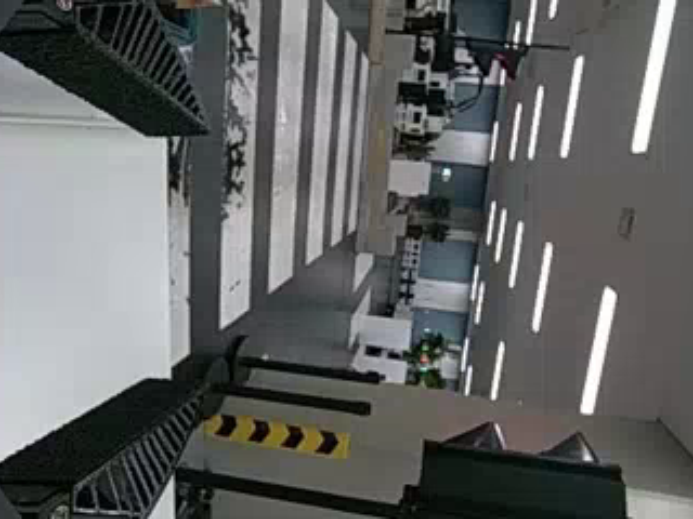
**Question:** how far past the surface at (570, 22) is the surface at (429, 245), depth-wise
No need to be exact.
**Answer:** 822 cm.

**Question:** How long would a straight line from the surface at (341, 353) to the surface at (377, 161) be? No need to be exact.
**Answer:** 297 cm.

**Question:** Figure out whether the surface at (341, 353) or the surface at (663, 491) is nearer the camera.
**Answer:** The surface at (663, 491).

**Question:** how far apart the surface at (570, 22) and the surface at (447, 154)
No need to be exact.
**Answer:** 765 cm.

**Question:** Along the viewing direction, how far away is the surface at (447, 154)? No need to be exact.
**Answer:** 1401 cm.

